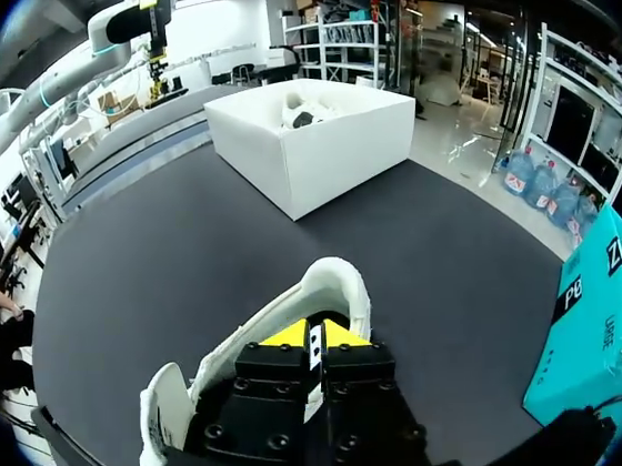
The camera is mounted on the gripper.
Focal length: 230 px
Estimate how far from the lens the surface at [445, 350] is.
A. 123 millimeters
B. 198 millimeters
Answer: B. 198 millimeters
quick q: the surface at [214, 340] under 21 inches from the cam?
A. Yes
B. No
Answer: A. Yes
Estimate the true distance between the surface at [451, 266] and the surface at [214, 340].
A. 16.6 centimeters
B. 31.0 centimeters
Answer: B. 31.0 centimeters
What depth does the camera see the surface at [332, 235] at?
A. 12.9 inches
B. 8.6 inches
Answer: A. 12.9 inches
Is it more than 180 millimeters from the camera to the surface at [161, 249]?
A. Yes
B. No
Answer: A. Yes
